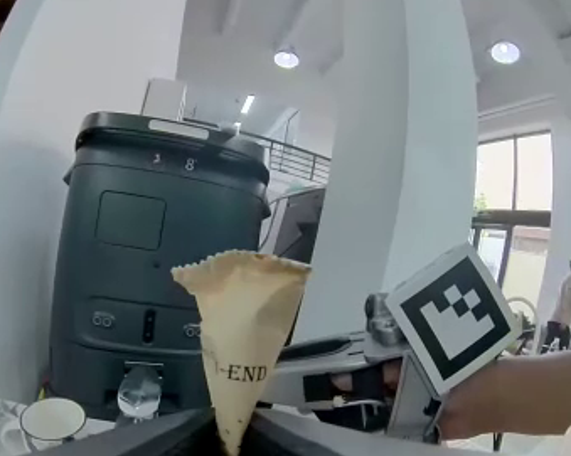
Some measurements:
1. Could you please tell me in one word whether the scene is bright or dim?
Bright
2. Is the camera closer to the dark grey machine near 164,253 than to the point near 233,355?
no
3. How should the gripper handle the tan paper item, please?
Grip it gently to avoid crushing or tearing it.
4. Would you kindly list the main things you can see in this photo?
There is a large dark container with a tap, a tan paper packet with printed letters, a white cup, a black-and-white square marker, part of a person's arm, white pillars and ceiling lights.
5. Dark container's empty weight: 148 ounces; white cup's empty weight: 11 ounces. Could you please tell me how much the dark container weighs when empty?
148 ounces
